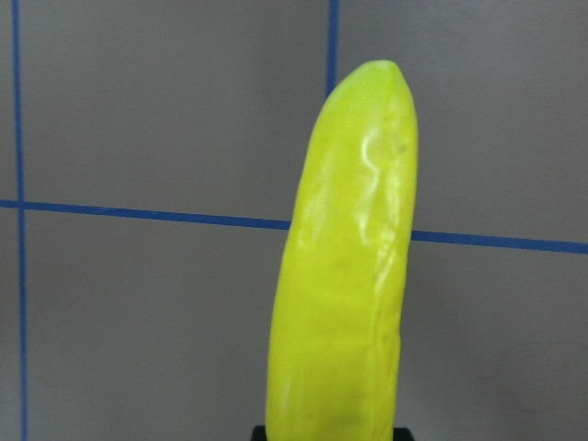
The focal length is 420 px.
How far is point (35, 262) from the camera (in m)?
0.553
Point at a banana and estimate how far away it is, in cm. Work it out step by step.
Position in the image: (333, 357)
Endpoints: (285, 246), (406, 258)
Size in pixels = sqrt((406 - 285)^2 + (258 - 246)^2) = 122 px
Real size ≈ 3.9 cm
Depth = focal length * real size / size in pixels = 420 * 3.9 / 122 = 13.4 cm
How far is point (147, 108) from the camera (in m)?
0.495
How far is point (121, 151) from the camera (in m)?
0.508
